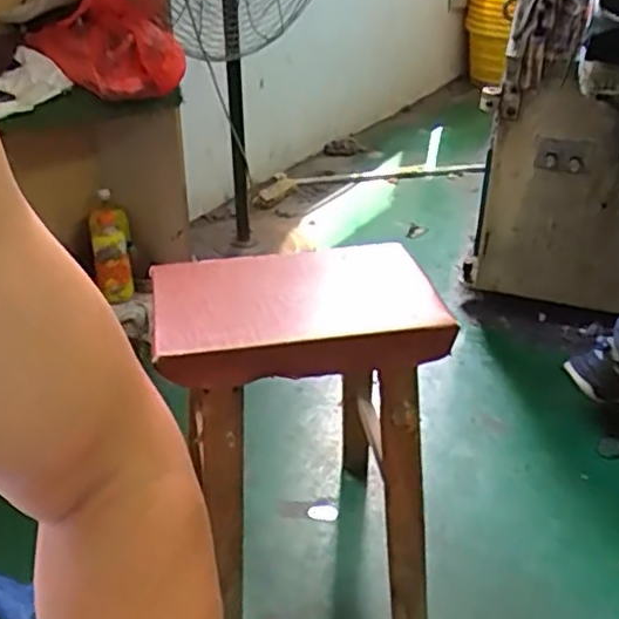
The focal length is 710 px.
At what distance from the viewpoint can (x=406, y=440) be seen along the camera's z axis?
913mm

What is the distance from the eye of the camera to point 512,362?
5.343 feet

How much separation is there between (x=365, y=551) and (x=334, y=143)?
197.5 centimetres

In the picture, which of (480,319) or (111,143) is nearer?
(111,143)

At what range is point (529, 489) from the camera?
4.377ft

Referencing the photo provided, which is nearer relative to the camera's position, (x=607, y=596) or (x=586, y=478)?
(x=607, y=596)

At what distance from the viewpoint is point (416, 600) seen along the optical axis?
3.314 ft

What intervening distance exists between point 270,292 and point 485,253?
3.373 ft

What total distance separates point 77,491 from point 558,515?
3.792 feet

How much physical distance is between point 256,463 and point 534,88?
3.365ft

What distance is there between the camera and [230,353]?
0.824 m

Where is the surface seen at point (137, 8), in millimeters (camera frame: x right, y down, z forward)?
(-339, -593, 1366)

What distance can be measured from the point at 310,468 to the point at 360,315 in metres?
0.574

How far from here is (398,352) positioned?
0.874 meters

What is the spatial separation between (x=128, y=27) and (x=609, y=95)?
3.170ft

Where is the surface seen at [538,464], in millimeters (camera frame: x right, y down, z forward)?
(439, 297, 1377)

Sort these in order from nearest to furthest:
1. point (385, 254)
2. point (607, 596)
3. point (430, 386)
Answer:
point (385, 254) < point (607, 596) < point (430, 386)

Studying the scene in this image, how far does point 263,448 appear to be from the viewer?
140.7 centimetres

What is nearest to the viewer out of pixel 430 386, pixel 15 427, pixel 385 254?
pixel 15 427

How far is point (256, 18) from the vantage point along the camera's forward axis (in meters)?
1.829

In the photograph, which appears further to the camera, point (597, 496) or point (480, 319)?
point (480, 319)

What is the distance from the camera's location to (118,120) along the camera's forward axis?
63.75 inches

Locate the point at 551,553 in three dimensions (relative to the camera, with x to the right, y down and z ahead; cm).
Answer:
(40.9, 41.3, 122.1)
